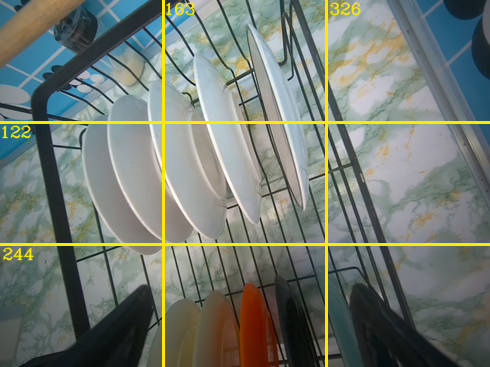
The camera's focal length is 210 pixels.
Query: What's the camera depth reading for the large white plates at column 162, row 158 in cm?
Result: 15.8 centimeters
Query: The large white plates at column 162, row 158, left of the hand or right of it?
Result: Left
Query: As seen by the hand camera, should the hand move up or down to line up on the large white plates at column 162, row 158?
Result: Up
